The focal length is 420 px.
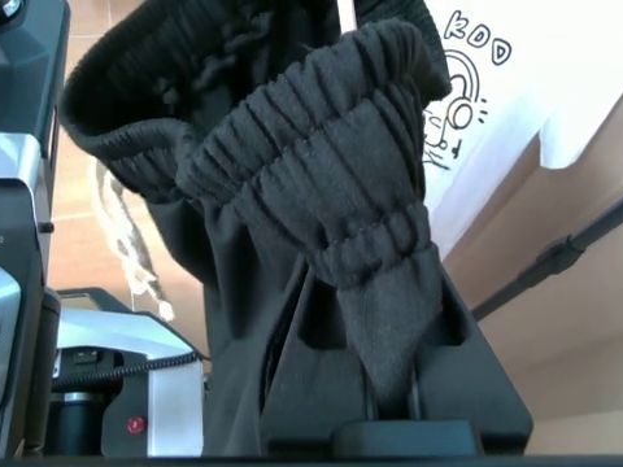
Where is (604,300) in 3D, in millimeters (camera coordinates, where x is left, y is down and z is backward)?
(-482, 110, -654)

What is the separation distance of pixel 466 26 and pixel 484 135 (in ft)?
0.587

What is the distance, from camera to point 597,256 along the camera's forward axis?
25.79 inches

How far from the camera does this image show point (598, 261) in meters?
0.654

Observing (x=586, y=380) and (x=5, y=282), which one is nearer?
(x=5, y=282)

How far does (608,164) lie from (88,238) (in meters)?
1.266

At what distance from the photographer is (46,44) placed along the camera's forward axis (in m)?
0.441

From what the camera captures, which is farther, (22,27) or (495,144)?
(495,144)

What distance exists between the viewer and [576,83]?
58.5 centimetres

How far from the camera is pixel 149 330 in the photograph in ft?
3.003

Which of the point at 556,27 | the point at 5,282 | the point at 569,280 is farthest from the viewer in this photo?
the point at 569,280

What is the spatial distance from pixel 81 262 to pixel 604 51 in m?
1.278

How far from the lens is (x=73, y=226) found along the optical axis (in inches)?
49.16

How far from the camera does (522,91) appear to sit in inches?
24.87

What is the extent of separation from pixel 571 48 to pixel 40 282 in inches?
27.74

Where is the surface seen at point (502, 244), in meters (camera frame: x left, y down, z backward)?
(-0.410, 0.024, -0.870)

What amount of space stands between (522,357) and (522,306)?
0.120 metres

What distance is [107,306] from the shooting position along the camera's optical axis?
0.932 meters

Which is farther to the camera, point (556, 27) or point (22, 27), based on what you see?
point (556, 27)

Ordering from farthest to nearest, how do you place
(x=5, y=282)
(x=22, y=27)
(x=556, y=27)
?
(x=556, y=27), (x=22, y=27), (x=5, y=282)

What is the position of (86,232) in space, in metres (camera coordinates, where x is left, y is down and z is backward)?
(0.653, -0.002, -1.246)

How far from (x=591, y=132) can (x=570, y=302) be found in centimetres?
30.8

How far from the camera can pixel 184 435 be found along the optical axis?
828 millimetres
